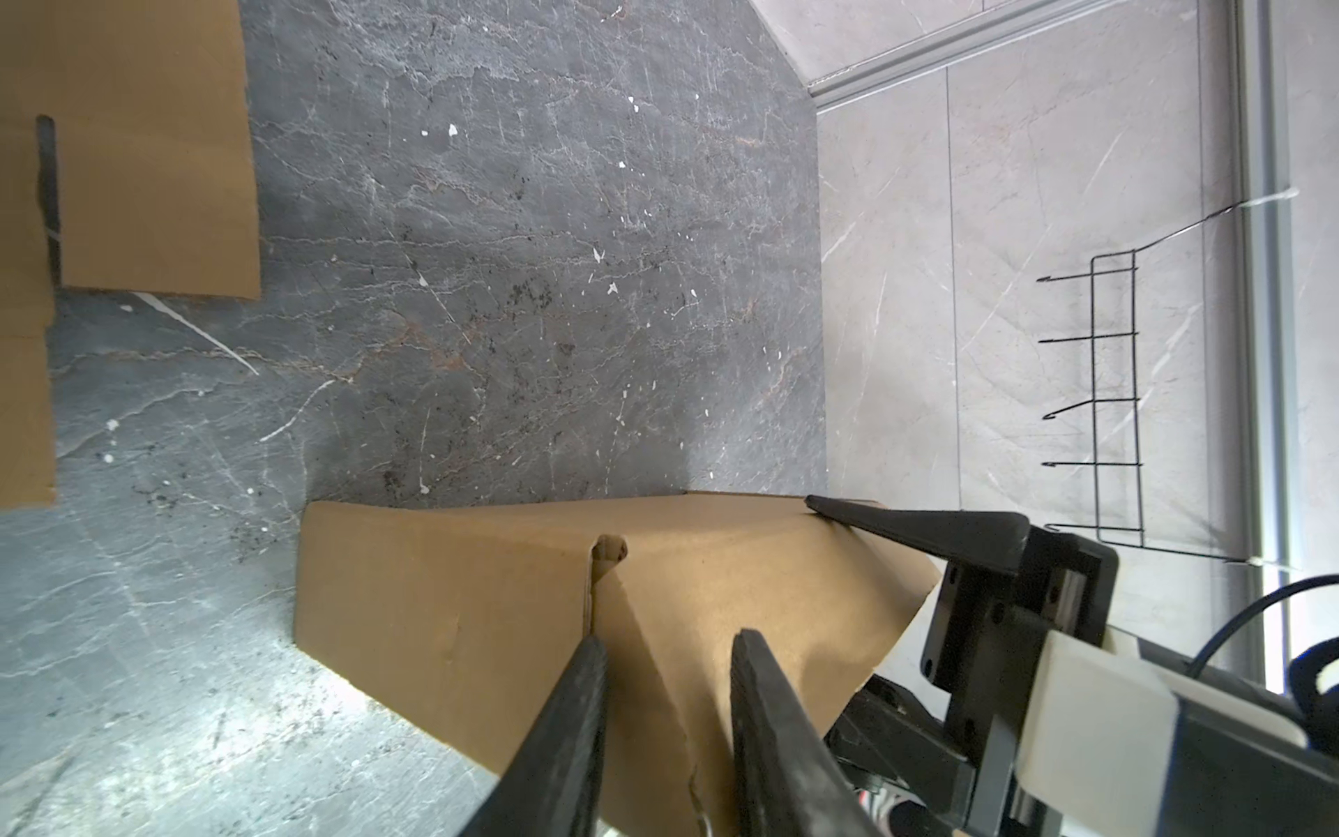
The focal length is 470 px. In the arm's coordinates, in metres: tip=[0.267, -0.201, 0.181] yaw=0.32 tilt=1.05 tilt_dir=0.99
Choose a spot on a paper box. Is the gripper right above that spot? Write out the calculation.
Paper box: pixel (448, 605)
Spot straight below the gripper: (664, 667)
Error right in the picture ≈ -0.009 m
Error up in the picture ≈ 0.002 m
Picture right, in the arm's axes = (cos(yaw), sin(yaw)) = (cos(0.32), sin(0.32)) = (0.949, 0.315)
Picture up, in the arm's axes = (-sin(yaw), cos(yaw)) = (-0.315, 0.949)
Move = error right * picture right + error up * picture up = -0.009 * (0.949, 0.315) + 0.002 * (-0.315, 0.949) = (-0.009, -0.001) m
Target = tip + move = (0.267, -0.201) + (-0.009, -0.001) = (0.258, -0.202) m
Length of the move = sqrt((-0.009)^2 + (-0.001)^2) = 0.009 m
Lined up (within 0.02 m)? 0.009 < 0.02, so yes
